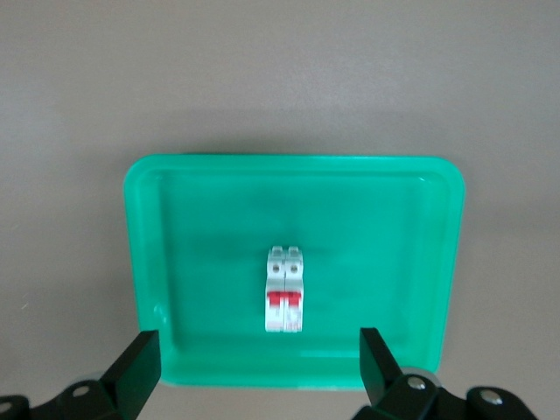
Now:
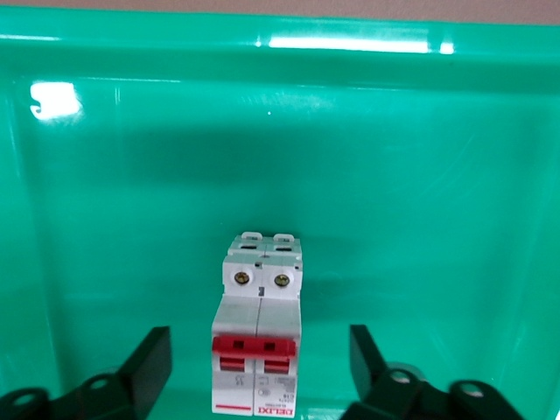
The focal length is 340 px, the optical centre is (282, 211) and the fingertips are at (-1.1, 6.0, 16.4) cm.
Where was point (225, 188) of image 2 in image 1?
[263, 224]
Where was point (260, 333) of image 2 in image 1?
[286, 291]
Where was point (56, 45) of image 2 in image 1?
[183, 166]
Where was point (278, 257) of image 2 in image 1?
[292, 259]
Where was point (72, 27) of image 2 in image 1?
[189, 162]
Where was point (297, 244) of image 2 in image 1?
[300, 253]
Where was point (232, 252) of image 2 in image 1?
[270, 256]
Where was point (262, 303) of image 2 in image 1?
[286, 279]
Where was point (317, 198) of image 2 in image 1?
[309, 228]
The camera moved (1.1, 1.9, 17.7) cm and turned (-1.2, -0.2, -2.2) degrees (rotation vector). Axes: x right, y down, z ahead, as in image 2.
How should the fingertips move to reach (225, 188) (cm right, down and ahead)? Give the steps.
In image 1: (263, 224)
Lens distortion: small
Corrected for the turn = (263, 224) rotated by (1.2, 0.2, 2.2) degrees = (264, 216)
Shift in x = 264 − 225 = 39 px
Pixels from centre = 264 − 282 = -18 px
Depth = (focal length × move right − pixels from centre × move ahead) ÷ shift = (340 × 1.1 − (-18) × 17.7) ÷ 39 = (374 − (-318.6)) ÷ 39 = 692.6 ÷ 39 = 17.8 cm
Right of the camera = (x − centre x) × depth ÷ focal length = (225 − 282) × 17.8 ÷ 340 = -3.0 cm
Down from the camera = (y − centre y) × depth ÷ focal length = (188 − 211) × 17.8 ÷ 340 = -1.2 cm
From the fingertips = (right, down, depth) − fingertips = (-3.0, -1.2, 17.8) − (-1.1, 6.0, 16.4) = (-1.9, -7.2, 1.4) cm
Would the fingertips close on that exact spot? no
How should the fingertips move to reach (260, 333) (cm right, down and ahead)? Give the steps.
In image 1: (286, 291)
Lens distortion: small
Corrected for the turn = (286, 291) rotated by (1.2, 0.2, 2.2) degrees = (284, 284)
Shift in y = 284 − 333 = -49 px
Pixels from centre = 284 − 211 = 73 px
Depth = (focal length × move down − pixels from centre × move ahead) ÷ shift = (340 × 1.9 − 73 × 17.7) ÷ (-49) = (646 − 1292.1) ÷ (-49) = -646.1 ÷ (-49) = 13.2 cm
Right of the camera = (x − centre x) × depth ÷ focal length = (260 − 282) × 13.2 ÷ 340 = -0.9 cm
Down from the camera = (y − centre y) × depth ÷ focal length = (333 − 211) × 13.2 ÷ 340 = 4.7 cm
From the fingertips = (right, down, depth) − fingertips = (-0.9, 4.7, 13.2) − (-1.1, 6.0, 16.4) = (0.2, -1.3, -3.2) cm
Would the fingertips close on that exact spot? maybe
